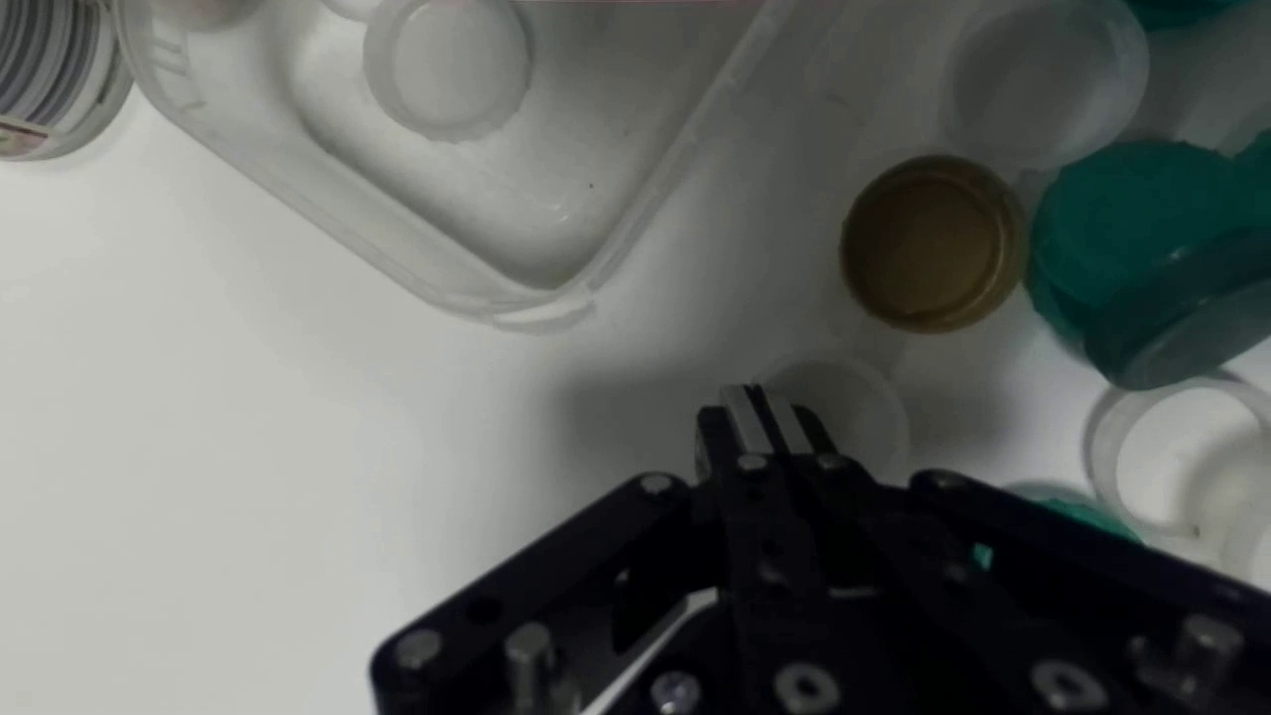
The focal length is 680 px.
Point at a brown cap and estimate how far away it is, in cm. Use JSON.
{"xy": [933, 243], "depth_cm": 15.9}
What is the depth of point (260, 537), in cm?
19.8
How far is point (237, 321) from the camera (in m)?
0.194
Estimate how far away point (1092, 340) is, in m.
0.142
